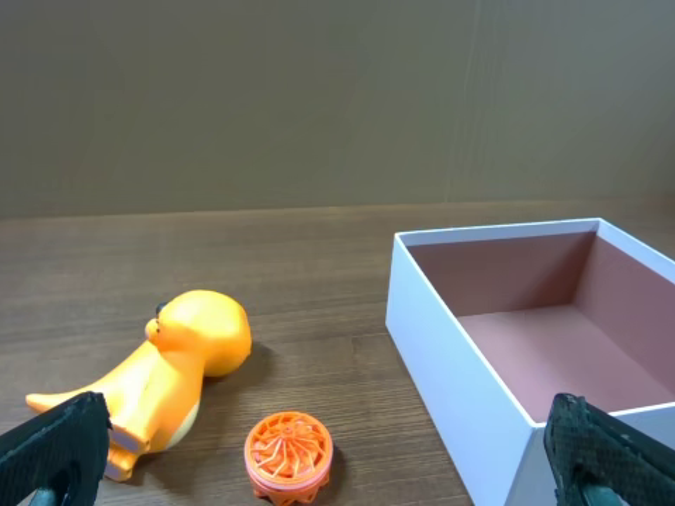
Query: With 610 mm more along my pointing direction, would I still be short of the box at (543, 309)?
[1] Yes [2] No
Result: 2
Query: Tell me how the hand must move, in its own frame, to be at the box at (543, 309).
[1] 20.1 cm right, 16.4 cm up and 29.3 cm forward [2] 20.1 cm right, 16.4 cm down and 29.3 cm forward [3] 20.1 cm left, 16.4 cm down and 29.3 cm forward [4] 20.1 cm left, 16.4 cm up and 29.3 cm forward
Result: 2
